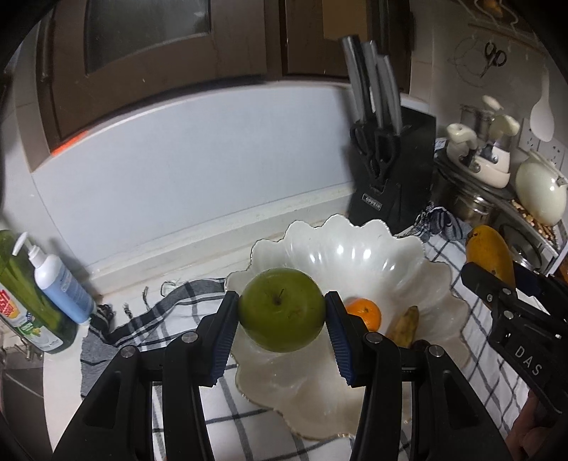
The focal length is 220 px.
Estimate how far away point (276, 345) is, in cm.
10.0
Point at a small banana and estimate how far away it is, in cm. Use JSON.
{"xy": [403, 327], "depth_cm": 21.4}
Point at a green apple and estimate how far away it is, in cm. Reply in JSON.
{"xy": [283, 310], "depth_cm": 10.0}
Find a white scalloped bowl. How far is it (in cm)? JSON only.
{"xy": [355, 248], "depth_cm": 30.4}
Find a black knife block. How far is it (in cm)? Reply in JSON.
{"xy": [389, 177], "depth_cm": 29.6}
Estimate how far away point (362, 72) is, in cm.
20.3
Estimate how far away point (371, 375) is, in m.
0.060
